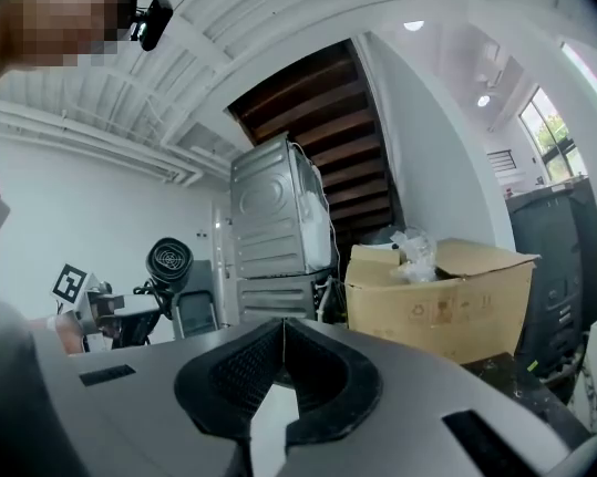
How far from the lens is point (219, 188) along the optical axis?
2.728m

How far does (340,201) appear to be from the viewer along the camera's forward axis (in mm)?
2124

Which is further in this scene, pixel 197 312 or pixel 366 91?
pixel 197 312

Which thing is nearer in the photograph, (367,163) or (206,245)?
(367,163)

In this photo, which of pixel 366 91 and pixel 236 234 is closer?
pixel 236 234

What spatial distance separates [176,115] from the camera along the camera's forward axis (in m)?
1.235

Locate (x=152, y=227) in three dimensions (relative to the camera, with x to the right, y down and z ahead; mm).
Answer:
(-1844, -129, 1699)

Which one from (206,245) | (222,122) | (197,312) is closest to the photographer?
(222,122)

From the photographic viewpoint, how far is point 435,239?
3.685 ft

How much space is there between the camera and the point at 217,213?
2591 millimetres

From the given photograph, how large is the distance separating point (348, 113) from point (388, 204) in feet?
4.066

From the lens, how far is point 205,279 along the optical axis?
2071 mm

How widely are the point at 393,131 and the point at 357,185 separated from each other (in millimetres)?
767

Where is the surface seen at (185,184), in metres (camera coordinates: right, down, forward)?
(-1.652, -0.792, 2.096)

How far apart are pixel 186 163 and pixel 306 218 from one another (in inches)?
72.71

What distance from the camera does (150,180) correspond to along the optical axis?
1.722 metres

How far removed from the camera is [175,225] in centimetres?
198.2

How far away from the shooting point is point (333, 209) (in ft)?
7.787

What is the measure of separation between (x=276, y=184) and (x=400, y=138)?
134.3cm

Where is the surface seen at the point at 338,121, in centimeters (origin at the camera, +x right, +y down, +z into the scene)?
(40.9, -116.8, 144.8)

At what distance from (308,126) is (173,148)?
1509mm

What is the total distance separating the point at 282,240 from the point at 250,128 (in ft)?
4.743

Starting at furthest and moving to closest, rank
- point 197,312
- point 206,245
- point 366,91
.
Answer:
point 206,245
point 197,312
point 366,91
